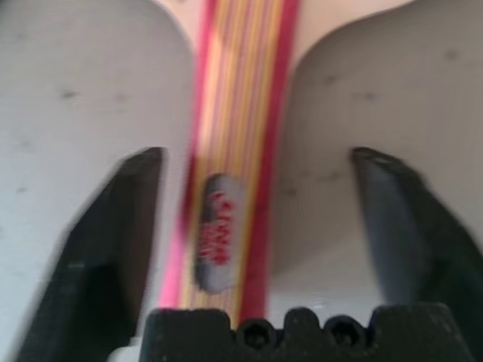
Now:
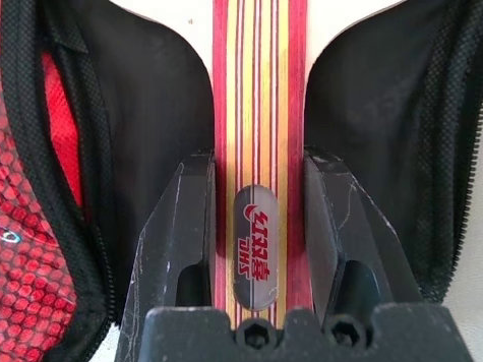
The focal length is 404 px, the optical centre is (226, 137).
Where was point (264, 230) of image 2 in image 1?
moved
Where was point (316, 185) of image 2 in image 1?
on the gripper
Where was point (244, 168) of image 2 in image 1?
moved
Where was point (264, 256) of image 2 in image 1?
moved
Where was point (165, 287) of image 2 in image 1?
on the gripper
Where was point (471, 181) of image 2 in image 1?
out of view
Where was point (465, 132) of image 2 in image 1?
out of view
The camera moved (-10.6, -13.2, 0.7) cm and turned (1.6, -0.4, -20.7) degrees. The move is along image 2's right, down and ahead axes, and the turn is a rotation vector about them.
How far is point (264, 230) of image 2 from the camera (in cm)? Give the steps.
Match in image 1: it moved, so can't triangulate
Depth by eye ≈ 11.8 cm
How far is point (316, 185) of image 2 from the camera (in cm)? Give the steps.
Match in image 1: it moves with the camera, so can't triangulate
Depth by eye ≈ 10.3 cm
